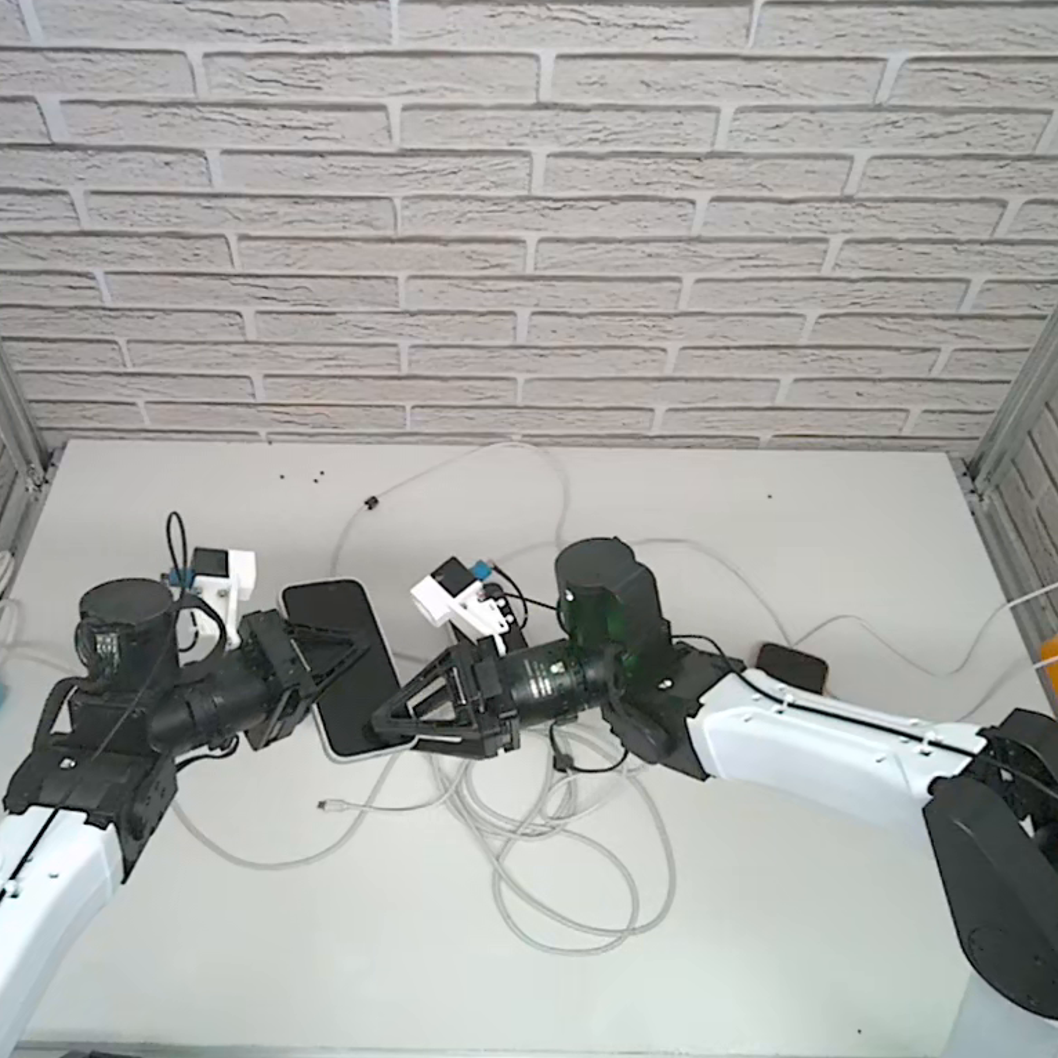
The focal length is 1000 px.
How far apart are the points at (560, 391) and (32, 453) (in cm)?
65.1
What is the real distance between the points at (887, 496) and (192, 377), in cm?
83.8
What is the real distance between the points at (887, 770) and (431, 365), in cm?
74.8
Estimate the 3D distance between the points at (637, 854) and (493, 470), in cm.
50.5
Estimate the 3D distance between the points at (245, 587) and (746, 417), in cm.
71.4
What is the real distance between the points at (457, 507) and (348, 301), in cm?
27.1
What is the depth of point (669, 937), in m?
0.874
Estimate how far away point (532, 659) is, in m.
0.730
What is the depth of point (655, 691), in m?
0.683
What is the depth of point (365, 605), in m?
0.787
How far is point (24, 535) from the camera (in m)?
1.205
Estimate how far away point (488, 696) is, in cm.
69.8
